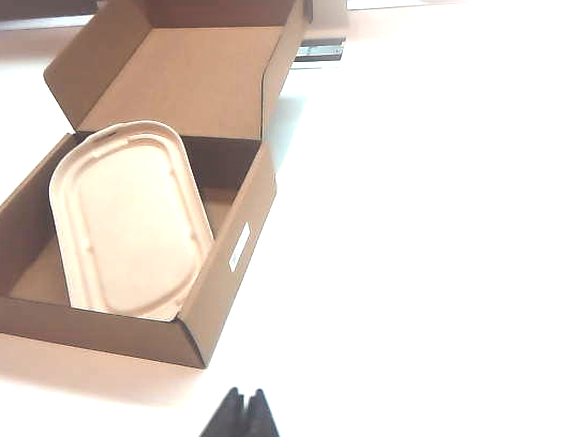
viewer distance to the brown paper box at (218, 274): 34.3 centimetres.
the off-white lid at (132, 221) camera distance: 40.8 centimetres.
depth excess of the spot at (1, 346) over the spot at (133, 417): 5.7 centimetres.
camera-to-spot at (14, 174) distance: 55.0 centimetres.
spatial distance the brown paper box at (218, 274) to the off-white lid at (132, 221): 11.0 centimetres.
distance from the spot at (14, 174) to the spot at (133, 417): 35.1 centimetres.
